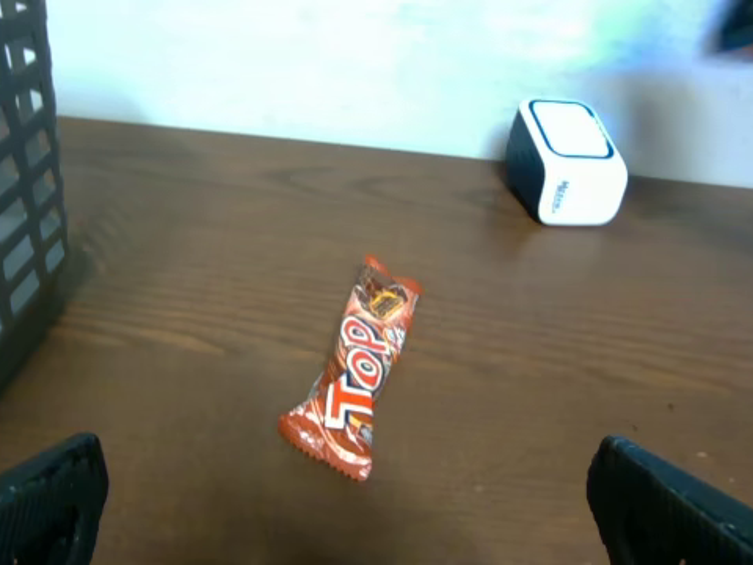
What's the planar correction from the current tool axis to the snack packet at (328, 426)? 0.8 cm left, 11.3 cm down
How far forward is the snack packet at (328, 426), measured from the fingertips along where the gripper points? approx. 13.7 cm
